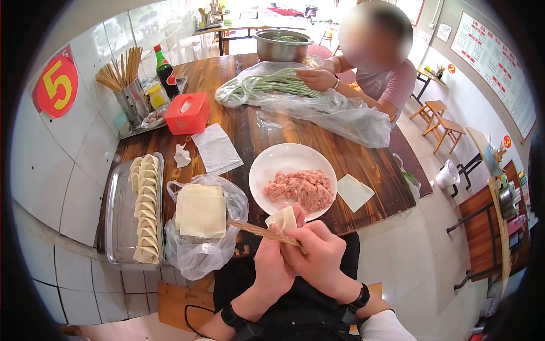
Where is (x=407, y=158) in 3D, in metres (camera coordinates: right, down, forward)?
(1.404, -0.161, 1.477)

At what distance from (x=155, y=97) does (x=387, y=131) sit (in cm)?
80.7

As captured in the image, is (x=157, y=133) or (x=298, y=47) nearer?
(x=157, y=133)

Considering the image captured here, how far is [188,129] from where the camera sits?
44.9cm

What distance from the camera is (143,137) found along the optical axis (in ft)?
1.511

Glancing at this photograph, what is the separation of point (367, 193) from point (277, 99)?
0.373m

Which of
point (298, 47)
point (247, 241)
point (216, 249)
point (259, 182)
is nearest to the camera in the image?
point (216, 249)

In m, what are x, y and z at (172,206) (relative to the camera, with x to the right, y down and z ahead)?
(-0.248, 0.079, 0.357)

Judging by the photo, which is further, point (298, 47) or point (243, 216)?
point (298, 47)

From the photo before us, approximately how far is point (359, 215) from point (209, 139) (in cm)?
44.3

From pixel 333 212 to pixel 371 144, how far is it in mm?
262

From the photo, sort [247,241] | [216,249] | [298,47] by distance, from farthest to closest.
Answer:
1. [298,47]
2. [247,241]
3. [216,249]

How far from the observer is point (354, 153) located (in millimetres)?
481

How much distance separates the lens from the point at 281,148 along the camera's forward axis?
431mm

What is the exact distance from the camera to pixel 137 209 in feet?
0.992

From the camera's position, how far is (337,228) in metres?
0.361

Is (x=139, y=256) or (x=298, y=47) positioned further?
(x=298, y=47)

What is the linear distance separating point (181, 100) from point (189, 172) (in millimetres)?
239

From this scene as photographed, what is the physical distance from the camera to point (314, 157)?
0.430 meters

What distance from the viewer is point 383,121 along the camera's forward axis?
1.508 ft

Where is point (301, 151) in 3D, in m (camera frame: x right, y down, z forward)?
(0.064, -0.054, 0.438)

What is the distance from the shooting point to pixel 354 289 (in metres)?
0.249

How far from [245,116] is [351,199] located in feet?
1.286
